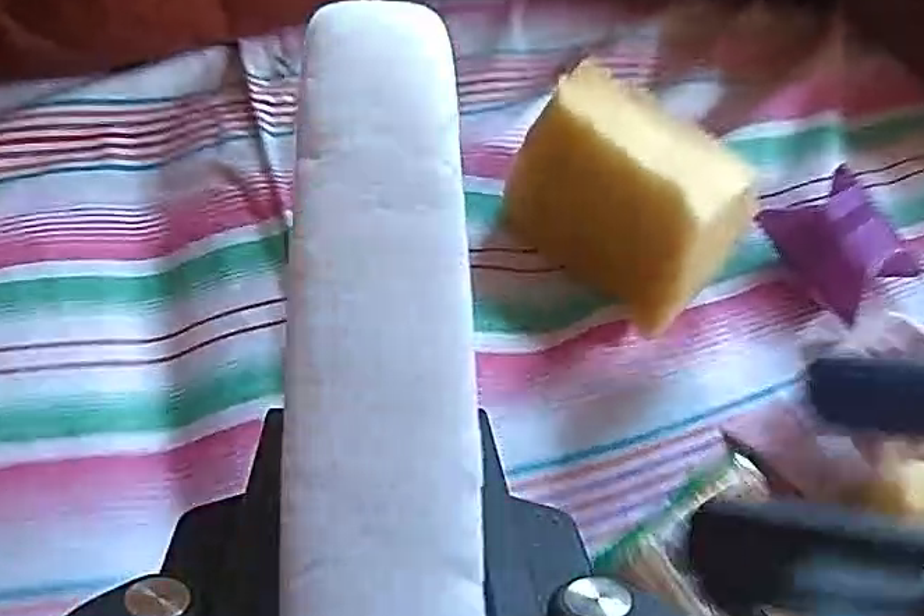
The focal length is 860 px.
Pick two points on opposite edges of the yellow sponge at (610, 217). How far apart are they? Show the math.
Physical size ≈ 6.3 cm
Edges: (574, 273), (678, 118)
Size in pixels = sqrt((678 - 574)^2 + (273 - 118)^2) = 187 px
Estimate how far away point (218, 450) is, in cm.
24.7
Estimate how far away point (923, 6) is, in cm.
36.8
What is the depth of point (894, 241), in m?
0.295
